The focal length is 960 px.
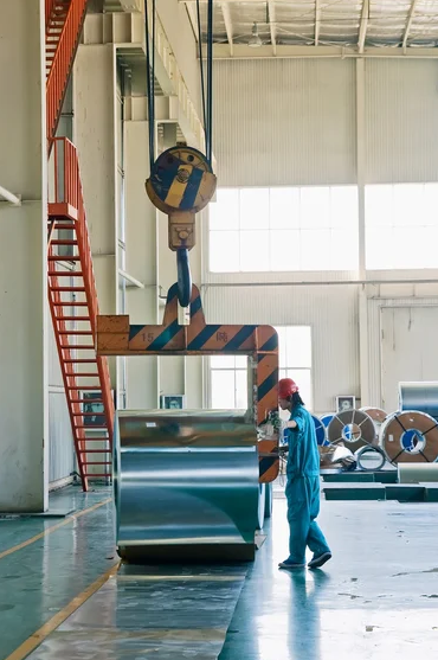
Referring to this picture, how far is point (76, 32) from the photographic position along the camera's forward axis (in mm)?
15663

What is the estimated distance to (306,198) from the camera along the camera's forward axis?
31.5 metres

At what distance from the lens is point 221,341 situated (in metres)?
8.04

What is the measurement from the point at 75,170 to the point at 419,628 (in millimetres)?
10050

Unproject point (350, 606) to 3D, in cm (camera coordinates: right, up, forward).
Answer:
(96, -200, 694)

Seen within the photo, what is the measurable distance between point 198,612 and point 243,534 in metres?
1.96

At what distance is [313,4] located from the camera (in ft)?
95.1

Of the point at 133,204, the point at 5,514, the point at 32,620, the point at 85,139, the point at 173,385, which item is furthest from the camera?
the point at 173,385

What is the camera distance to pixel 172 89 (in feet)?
71.8

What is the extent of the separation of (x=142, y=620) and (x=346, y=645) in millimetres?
1461

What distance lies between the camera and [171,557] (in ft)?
28.6

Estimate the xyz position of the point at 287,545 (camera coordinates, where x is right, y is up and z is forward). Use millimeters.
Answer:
(713, -2257, 10030)

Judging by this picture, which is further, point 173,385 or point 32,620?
point 173,385

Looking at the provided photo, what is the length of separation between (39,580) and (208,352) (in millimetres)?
2402

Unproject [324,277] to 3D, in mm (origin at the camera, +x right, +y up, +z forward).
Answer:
(3459, 1700, 31284)

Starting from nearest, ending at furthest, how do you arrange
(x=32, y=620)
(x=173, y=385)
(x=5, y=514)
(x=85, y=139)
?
(x=32, y=620)
(x=5, y=514)
(x=85, y=139)
(x=173, y=385)

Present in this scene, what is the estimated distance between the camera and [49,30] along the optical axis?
16.5 meters

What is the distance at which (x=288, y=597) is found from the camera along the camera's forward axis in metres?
7.28

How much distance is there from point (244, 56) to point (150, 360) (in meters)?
13.5

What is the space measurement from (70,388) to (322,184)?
17.8m

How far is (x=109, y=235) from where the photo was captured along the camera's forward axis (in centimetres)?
1790

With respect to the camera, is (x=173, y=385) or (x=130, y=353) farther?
(x=173, y=385)

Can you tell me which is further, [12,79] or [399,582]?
[12,79]
